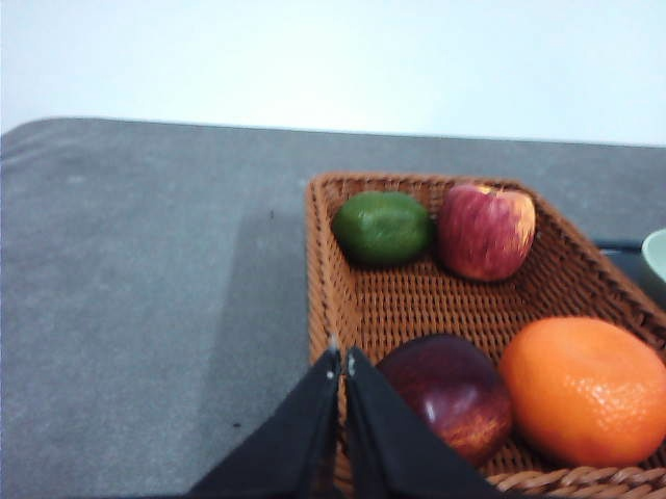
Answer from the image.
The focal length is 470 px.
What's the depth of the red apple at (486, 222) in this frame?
About 13.2 inches.

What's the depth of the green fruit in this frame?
About 13.8 inches.

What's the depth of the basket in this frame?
About 13.1 inches.

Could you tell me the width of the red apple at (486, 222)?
About 2.7 inches.

